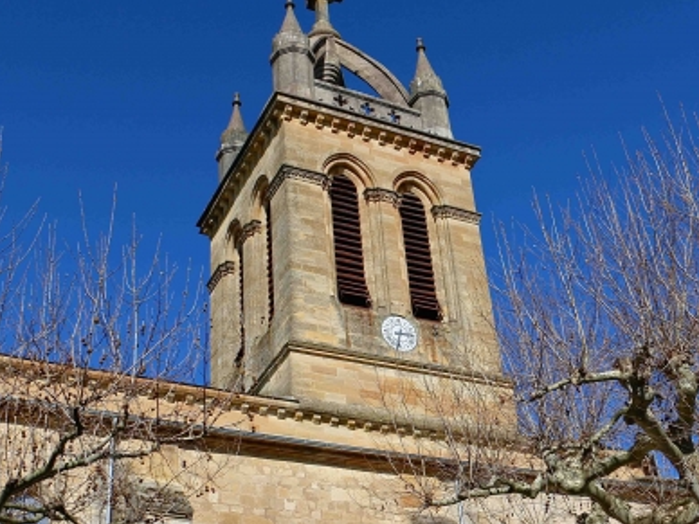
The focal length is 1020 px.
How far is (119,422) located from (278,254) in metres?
10.0

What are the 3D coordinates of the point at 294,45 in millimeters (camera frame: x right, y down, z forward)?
(-1232, -4871, 23276)

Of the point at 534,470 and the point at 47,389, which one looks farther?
the point at 534,470

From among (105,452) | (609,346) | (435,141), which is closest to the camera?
(105,452)

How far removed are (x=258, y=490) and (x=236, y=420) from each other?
1318 mm

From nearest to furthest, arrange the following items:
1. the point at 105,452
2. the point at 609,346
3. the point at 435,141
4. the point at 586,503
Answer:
1. the point at 105,452
2. the point at 609,346
3. the point at 586,503
4. the point at 435,141

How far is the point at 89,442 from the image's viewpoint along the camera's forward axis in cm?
1360

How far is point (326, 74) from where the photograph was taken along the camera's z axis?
2529 centimetres

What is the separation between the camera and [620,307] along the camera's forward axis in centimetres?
1148

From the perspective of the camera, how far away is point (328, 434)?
1700 centimetres

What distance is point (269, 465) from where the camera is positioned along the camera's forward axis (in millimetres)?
15631

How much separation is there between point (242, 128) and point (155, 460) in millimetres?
12960

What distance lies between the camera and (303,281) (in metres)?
19.5

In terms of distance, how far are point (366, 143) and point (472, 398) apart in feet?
25.8

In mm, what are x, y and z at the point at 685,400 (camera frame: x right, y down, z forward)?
(3488, 1437, 10379)

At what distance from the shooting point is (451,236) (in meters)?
22.1

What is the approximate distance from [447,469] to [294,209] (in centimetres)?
669

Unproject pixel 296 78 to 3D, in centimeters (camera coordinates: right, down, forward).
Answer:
(-117, -407, 2284)

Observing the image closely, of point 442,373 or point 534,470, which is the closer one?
point 534,470

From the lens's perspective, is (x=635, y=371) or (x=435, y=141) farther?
(x=435, y=141)

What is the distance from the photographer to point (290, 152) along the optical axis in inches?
846

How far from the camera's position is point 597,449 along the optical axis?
11.6 m

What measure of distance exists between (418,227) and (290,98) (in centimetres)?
391
